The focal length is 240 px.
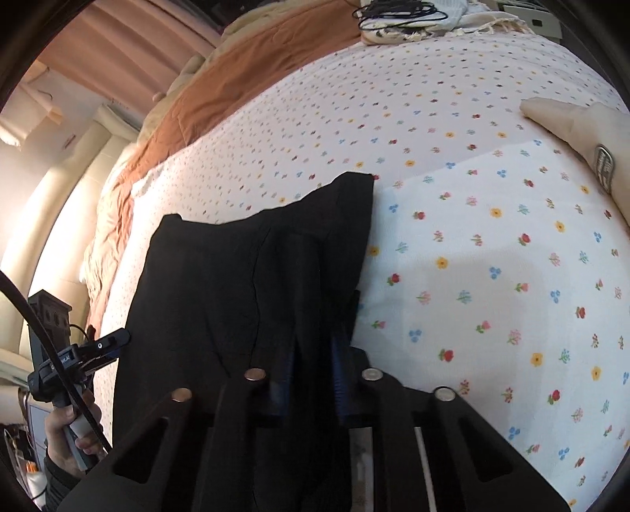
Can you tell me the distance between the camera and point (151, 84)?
110.8 cm

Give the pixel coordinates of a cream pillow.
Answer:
(582,130)
